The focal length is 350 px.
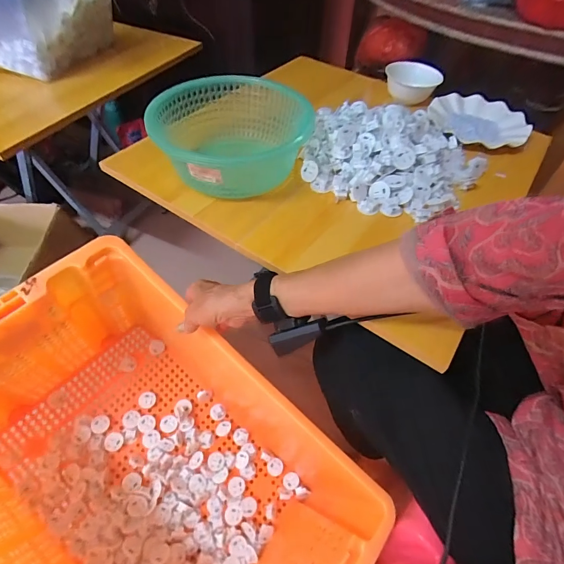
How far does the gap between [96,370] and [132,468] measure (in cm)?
20.9

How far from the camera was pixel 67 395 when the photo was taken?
69.7 cm

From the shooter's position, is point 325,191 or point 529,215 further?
point 325,191

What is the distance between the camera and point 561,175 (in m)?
0.913

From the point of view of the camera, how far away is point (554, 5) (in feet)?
2.552

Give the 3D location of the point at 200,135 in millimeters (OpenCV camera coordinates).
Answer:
(-143, -257, 606)

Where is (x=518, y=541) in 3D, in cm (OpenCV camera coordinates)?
(23.3, 25.6, 34.1)

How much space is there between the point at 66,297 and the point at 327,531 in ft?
1.751

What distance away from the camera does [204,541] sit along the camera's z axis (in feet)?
2.073

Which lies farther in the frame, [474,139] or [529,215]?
[474,139]

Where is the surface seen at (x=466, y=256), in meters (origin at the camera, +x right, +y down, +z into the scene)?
(0.151, -0.021, 0.283)

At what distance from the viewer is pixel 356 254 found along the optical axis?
1.156 feet

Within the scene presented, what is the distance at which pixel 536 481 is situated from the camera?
0.360m

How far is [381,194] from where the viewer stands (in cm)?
52.1

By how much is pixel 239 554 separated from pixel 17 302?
575 millimetres

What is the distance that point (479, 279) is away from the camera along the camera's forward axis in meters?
0.284

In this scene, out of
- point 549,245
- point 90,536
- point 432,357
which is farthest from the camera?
point 90,536

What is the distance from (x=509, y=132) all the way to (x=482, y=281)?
20.88 inches

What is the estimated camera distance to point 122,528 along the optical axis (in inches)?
23.85

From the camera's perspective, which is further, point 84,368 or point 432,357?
point 84,368

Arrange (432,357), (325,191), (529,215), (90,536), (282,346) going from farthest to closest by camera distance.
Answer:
1. (90,536)
2. (325,191)
3. (282,346)
4. (432,357)
5. (529,215)

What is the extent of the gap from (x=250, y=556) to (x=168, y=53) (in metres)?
1.234

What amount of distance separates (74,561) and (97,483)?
11.6 centimetres
